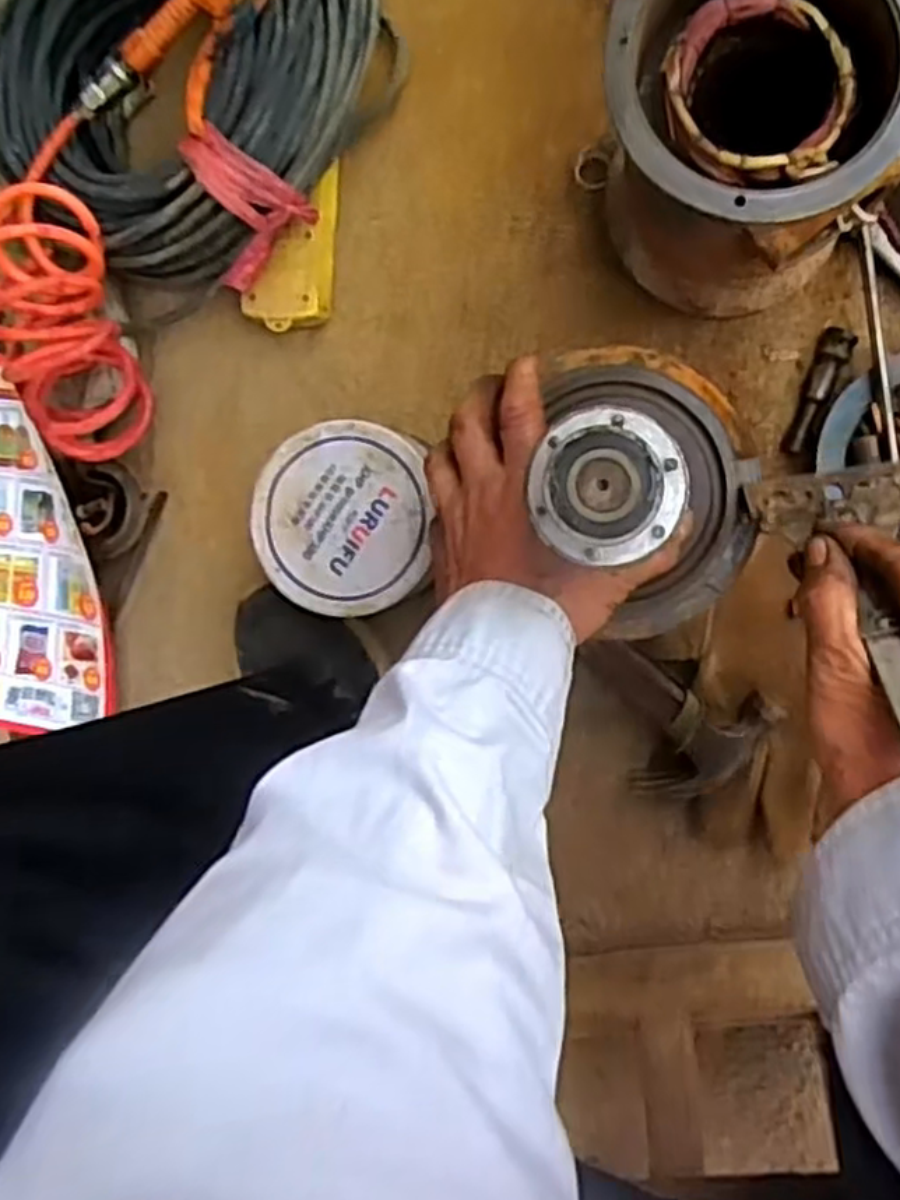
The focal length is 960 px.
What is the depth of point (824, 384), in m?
0.629
